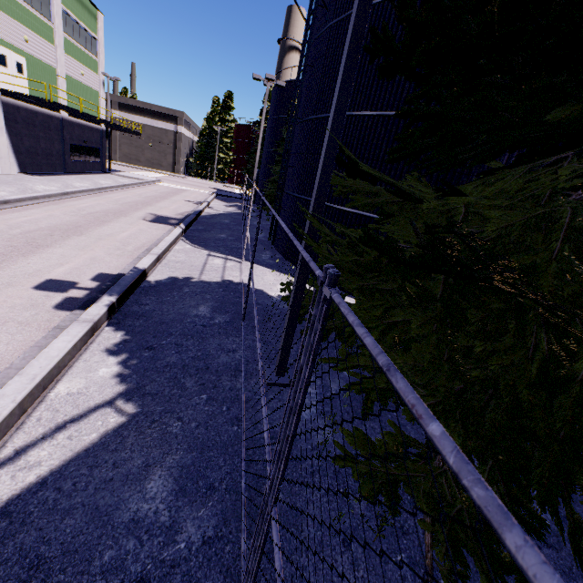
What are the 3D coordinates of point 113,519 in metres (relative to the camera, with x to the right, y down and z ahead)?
(-1.81, 2.33, 2.97)

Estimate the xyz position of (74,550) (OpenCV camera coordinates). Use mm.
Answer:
(-2037, 2429, 2732)

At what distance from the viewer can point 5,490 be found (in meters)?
3.23

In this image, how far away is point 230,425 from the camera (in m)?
4.34

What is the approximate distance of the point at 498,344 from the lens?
126 inches

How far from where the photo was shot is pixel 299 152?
13070mm

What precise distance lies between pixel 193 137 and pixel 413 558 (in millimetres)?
79234

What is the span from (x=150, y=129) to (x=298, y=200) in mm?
54809

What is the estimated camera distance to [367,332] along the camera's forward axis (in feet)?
3.32

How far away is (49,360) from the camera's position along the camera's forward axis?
4594 millimetres

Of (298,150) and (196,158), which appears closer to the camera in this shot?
(298,150)

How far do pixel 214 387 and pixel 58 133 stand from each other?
3164 cm

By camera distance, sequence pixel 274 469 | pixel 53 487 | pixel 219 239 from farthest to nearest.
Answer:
pixel 219 239 > pixel 53 487 > pixel 274 469

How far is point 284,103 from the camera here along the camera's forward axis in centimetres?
2864

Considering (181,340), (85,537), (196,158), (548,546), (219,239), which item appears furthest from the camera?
(196,158)

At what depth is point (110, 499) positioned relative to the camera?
3.15 m

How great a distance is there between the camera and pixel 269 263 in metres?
12.7

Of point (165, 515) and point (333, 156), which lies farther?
point (333, 156)

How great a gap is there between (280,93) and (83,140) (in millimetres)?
20342

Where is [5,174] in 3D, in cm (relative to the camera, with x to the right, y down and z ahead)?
(-1947, -798, 1988)

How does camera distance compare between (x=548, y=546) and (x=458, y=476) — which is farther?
(x=548, y=546)

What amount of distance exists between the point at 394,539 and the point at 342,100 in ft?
17.9

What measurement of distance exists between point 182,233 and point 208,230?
3103mm
